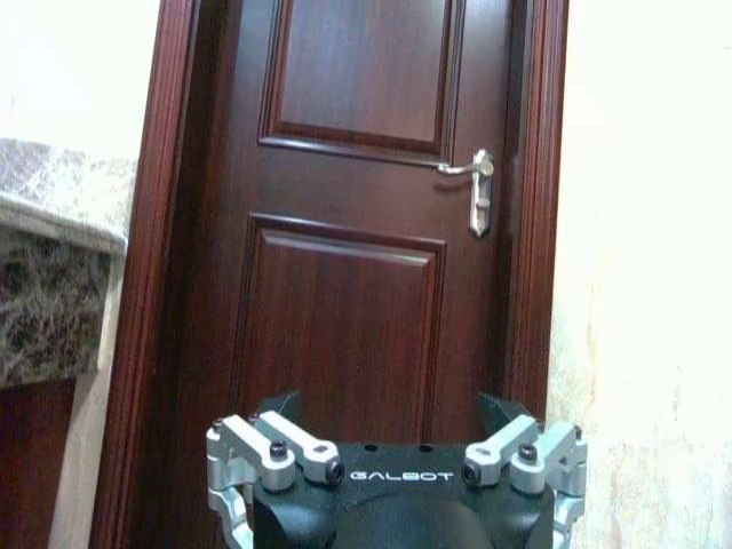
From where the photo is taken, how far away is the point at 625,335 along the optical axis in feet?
2.327

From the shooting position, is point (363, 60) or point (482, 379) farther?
point (363, 60)

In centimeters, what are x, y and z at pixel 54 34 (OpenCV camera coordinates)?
(-67.6, -38.8, 78.4)

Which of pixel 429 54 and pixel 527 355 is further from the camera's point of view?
pixel 429 54

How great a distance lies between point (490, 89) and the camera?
85.7 cm

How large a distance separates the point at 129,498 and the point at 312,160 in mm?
623

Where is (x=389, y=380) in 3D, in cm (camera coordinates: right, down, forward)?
(3.7, 16.6, 81.1)

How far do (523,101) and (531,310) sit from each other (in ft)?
1.078

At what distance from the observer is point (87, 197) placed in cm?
73.4

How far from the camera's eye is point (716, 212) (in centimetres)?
72.6

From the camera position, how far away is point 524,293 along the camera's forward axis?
70.2cm

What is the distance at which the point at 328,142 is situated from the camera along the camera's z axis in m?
0.857

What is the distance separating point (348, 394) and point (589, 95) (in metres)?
0.681

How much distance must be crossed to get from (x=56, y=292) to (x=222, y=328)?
0.295 meters

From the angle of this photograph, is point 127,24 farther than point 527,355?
Yes

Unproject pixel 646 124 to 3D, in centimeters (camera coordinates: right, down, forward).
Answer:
(55.1, -23.3, 74.3)

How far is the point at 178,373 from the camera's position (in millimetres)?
806

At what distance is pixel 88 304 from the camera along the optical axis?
678mm

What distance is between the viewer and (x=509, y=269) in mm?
750

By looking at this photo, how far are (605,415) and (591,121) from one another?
1.422 ft

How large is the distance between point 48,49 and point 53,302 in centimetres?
45.9
